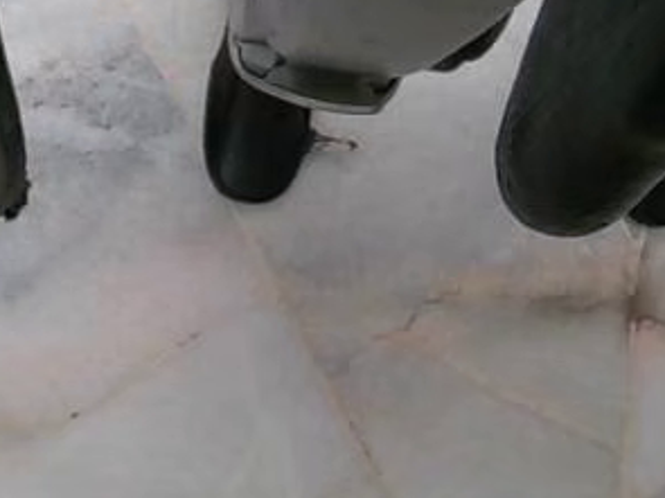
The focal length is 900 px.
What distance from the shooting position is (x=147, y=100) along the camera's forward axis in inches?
23.91

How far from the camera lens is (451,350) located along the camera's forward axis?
62.4 centimetres

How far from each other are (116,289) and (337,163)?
17.4 centimetres

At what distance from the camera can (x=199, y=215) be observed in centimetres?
61.0

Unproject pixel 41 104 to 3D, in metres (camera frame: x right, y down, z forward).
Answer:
(-0.199, -0.099, 0.599)

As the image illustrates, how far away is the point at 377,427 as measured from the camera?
613mm

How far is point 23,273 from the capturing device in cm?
59.3

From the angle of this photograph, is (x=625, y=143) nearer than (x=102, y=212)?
Yes

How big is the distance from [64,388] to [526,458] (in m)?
0.318

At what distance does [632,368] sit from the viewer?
25.13 inches

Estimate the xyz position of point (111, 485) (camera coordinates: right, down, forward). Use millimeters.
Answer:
(-149, 160, 589)

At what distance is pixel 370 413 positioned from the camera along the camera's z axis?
0.613 meters

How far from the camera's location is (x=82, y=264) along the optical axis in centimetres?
59.8

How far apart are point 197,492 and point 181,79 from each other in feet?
0.922

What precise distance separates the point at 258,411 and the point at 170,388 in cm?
6.2

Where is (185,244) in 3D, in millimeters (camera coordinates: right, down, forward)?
(-100, -3, 607)

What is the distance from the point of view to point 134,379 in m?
0.596

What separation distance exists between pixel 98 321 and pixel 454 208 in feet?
0.842

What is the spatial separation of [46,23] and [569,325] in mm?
416

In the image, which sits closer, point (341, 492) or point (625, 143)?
point (625, 143)
